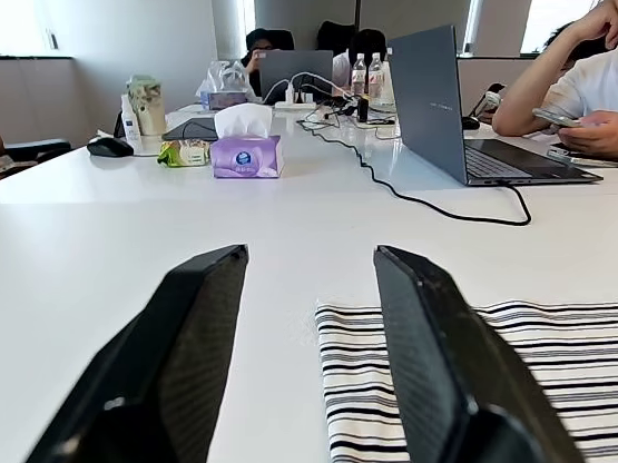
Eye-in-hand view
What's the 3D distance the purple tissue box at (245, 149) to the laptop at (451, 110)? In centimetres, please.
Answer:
around 34 cm
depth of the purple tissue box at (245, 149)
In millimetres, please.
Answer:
around 593 mm
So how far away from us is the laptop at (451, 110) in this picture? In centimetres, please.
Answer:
around 53 cm
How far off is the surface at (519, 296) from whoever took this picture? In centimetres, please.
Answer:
around 29 cm
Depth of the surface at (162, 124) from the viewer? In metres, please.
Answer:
around 0.94 m
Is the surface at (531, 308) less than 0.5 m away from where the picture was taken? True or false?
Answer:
true
